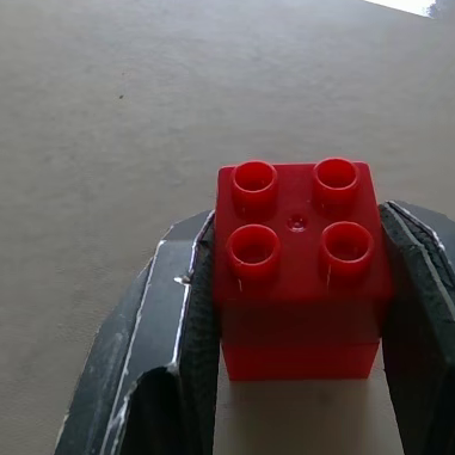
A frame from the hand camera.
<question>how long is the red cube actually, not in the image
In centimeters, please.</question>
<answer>Around 4.5 cm, longest side.</answer>
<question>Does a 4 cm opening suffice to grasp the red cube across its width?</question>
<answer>yes</answer>
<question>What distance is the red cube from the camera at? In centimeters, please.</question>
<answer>It's about 7.9 cm away.</answer>
